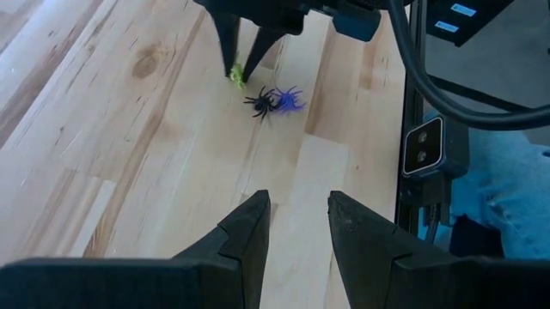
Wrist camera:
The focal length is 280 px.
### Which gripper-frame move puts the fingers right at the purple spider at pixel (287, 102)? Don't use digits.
Left: zero centimetres, up: one centimetre, forward: seventeen centimetres

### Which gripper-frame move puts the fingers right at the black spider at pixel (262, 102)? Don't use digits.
Left: two centimetres, up: one centimetre, forward: seventeen centimetres

